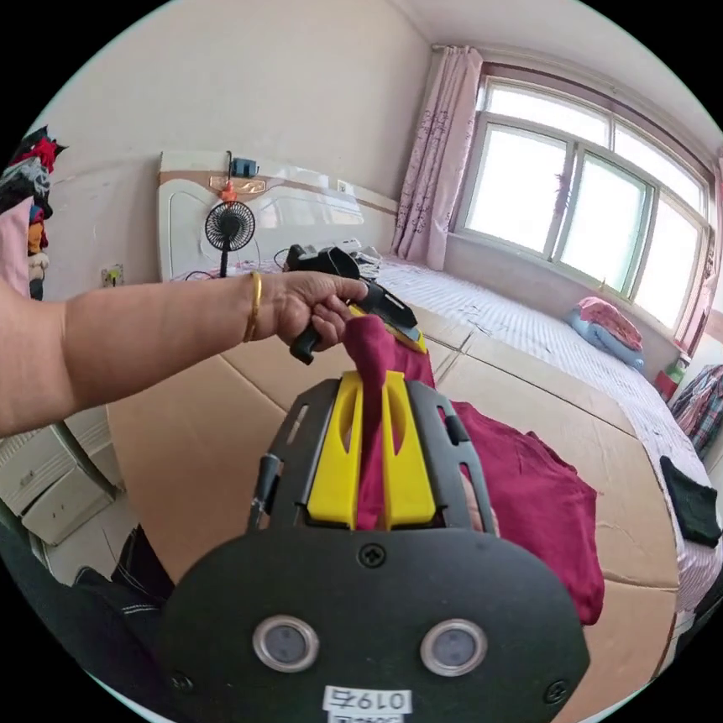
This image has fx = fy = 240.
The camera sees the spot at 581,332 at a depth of 194.7 cm.
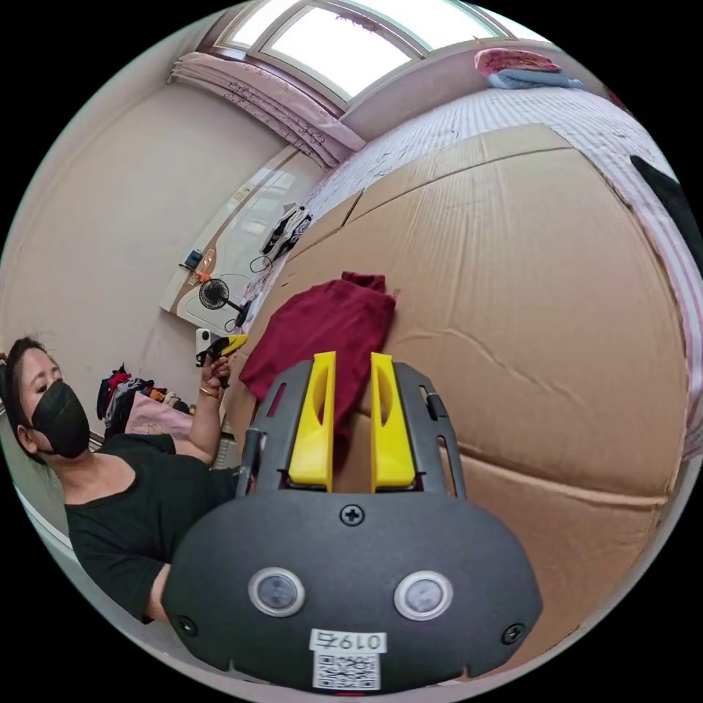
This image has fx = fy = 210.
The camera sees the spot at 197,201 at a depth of 166.5 cm.
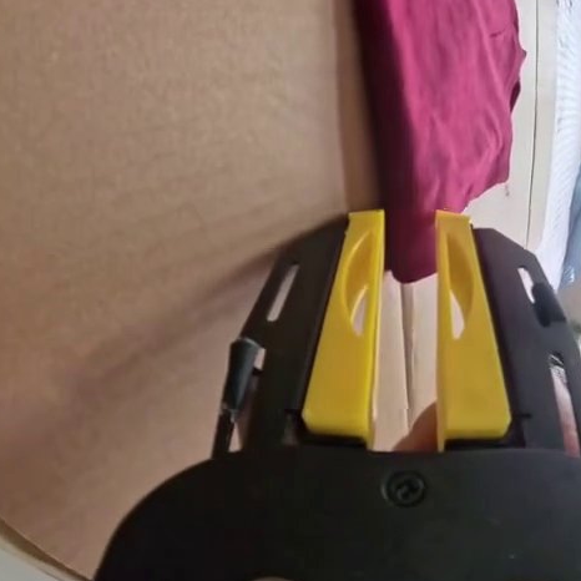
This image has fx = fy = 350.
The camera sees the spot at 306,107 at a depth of 21.1 cm.
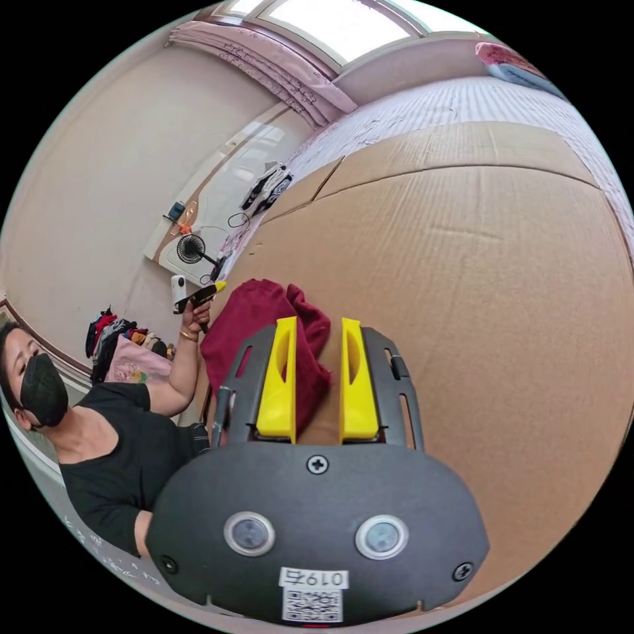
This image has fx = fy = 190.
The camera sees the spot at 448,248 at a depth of 23.2 cm.
